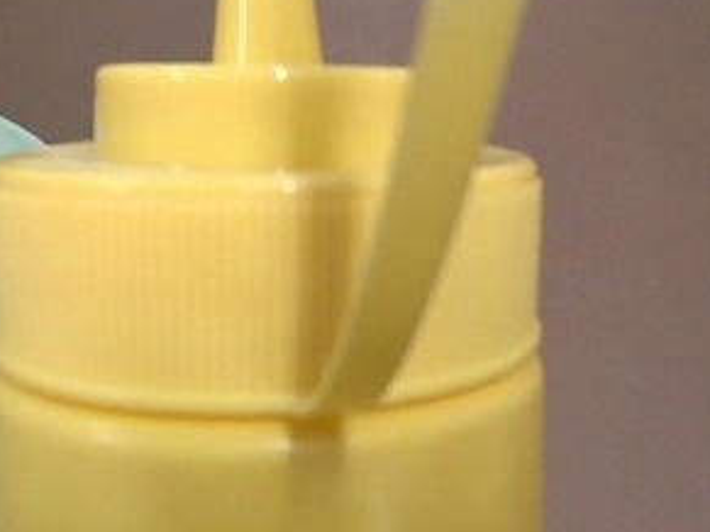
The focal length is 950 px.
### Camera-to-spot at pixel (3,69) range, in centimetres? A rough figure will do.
38 cm.

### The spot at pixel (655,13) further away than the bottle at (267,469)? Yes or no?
Yes.

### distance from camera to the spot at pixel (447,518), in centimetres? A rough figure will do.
9 cm.

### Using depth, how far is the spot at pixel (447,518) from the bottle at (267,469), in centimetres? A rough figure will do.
2 cm.

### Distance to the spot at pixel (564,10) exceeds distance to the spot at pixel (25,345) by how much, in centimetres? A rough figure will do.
33 cm.

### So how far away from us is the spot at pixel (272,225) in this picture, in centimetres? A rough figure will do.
8 cm.

